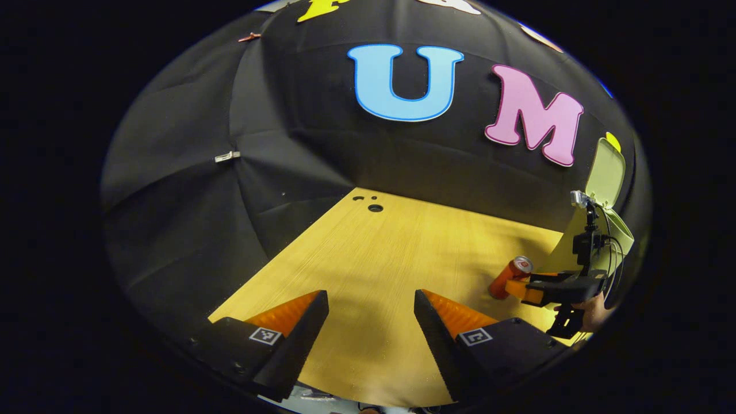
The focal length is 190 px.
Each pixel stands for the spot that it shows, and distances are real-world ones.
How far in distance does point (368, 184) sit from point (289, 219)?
0.383 m

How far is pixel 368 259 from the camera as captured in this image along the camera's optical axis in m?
0.423

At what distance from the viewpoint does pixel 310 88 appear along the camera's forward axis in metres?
0.484

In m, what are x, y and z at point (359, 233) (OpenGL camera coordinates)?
(-0.024, -0.068, -0.512)

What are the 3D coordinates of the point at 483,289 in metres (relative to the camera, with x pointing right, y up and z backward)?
(0.264, -0.200, -0.327)

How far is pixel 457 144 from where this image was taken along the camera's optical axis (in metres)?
0.474

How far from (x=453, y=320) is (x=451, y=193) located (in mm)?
588

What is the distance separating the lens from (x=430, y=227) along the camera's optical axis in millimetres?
546

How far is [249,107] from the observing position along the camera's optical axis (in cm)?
44.7

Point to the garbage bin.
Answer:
[618,233]

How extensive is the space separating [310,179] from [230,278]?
60.5 cm

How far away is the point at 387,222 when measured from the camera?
56.2 cm

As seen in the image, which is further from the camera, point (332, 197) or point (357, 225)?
point (332, 197)

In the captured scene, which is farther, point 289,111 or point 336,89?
point 289,111

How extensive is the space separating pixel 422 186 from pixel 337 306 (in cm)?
51.2

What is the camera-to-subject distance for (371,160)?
2.056ft

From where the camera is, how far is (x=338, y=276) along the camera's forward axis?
1.208ft

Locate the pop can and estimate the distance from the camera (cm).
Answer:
(507, 274), 27.5 cm

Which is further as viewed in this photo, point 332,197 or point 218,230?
point 332,197
